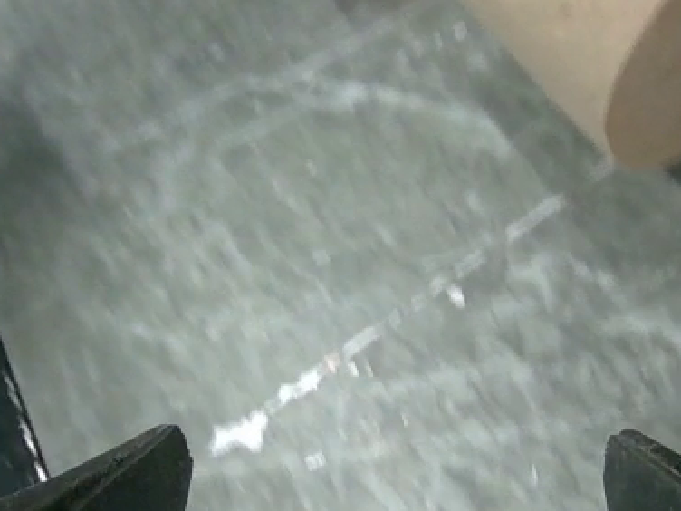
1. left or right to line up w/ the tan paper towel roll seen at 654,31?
right
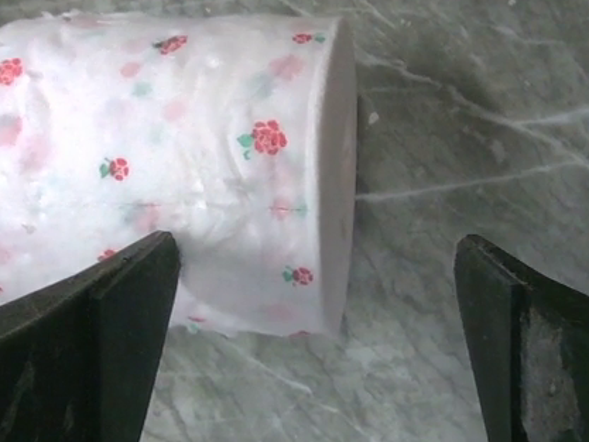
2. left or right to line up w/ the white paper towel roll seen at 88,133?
left
